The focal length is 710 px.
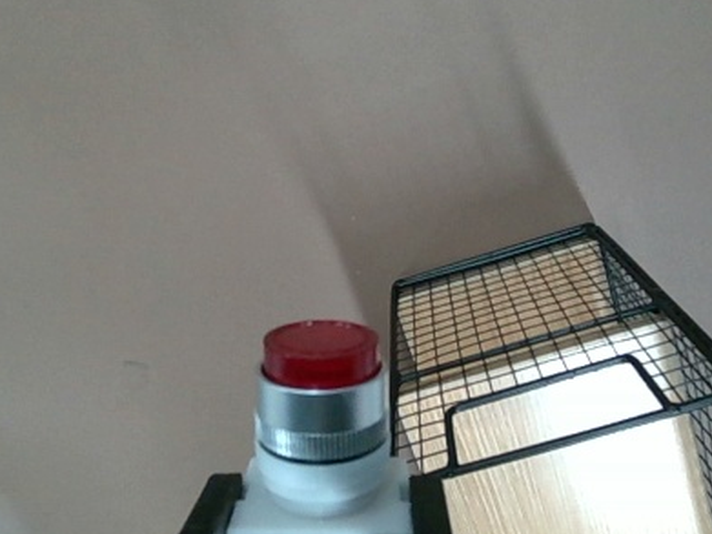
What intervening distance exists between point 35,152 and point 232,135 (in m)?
0.15

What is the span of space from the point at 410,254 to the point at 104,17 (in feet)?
0.90

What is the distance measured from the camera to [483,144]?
502 mm

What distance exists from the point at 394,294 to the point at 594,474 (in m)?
0.20

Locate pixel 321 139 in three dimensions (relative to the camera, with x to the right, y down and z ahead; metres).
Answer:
(-0.025, -0.091, 0.508)

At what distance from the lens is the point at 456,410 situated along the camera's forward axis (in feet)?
1.12

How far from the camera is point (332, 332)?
149 millimetres

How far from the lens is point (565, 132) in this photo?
1.624 ft

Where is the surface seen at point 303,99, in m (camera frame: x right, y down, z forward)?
(-0.037, -0.118, 0.500)

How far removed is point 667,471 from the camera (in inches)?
15.51

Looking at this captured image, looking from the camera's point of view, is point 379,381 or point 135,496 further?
point 135,496

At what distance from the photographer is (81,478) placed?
2.010 ft

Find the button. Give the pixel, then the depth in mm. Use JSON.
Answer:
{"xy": [321, 431], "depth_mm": 134}

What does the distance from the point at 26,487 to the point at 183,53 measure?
0.40 m

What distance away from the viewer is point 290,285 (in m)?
0.54

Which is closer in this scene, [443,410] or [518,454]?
[518,454]

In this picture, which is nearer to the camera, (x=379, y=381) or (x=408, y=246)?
(x=379, y=381)

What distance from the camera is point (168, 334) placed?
564mm
